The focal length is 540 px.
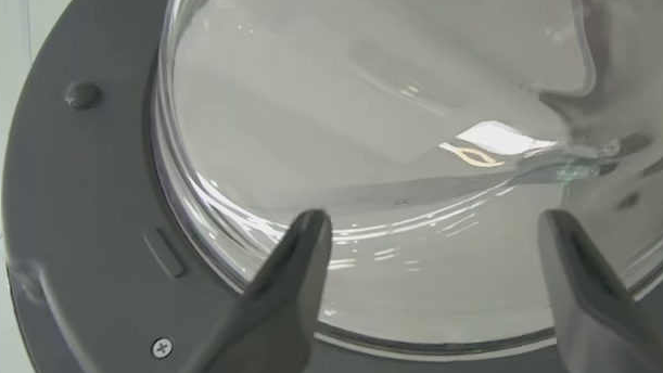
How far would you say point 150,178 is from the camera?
23.9 cm

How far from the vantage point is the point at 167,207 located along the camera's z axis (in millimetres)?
234

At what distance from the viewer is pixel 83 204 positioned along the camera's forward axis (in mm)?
239

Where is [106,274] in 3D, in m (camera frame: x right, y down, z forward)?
(-0.088, 0.035, 0.227)

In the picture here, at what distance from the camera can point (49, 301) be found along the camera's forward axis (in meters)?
0.225

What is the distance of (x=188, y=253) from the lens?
0.226m

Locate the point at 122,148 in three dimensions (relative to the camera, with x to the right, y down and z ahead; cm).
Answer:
(-8.9, -1.7, 24.5)

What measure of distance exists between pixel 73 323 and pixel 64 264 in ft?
0.081

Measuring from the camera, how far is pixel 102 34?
0.267 metres

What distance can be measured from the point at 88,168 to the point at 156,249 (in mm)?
49

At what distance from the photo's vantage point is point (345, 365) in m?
0.207

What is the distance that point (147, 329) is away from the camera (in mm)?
217

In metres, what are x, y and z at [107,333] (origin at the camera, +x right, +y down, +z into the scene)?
(-0.084, 0.056, 0.217)

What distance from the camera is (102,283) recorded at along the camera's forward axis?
226 millimetres
